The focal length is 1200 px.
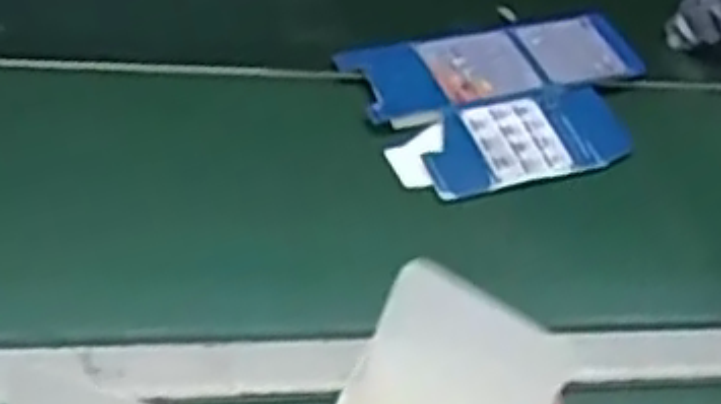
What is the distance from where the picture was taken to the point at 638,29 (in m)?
0.967

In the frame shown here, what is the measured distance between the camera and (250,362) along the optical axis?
0.710 meters

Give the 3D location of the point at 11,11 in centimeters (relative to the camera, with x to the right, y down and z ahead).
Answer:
(-24.2, -13.2, 86.4)

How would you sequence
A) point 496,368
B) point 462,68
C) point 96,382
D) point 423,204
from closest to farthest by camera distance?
point 496,368 < point 96,382 < point 423,204 < point 462,68

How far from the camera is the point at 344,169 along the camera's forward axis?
825mm

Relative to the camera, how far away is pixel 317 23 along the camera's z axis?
916 mm

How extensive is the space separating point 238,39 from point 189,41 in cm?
3.5

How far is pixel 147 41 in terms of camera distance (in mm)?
876

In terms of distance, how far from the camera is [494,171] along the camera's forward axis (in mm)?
827

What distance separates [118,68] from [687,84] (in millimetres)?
442

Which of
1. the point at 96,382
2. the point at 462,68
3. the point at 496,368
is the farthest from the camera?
the point at 462,68

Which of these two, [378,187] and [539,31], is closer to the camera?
[378,187]

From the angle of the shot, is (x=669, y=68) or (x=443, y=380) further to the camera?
(x=669, y=68)

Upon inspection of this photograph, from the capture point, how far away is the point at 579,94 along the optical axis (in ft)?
2.941

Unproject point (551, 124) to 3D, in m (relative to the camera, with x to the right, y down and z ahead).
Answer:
(0.139, -0.056, 0.871)

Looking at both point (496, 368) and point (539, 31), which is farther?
point (539, 31)

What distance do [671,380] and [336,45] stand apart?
35.4 centimetres

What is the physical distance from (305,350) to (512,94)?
27.9 cm

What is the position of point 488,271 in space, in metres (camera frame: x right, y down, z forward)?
(0.087, 0.047, 0.818)

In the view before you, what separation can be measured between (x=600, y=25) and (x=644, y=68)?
0.161 feet

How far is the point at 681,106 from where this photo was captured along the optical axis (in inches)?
37.67

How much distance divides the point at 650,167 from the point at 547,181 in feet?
0.469

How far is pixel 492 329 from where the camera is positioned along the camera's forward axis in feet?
1.635
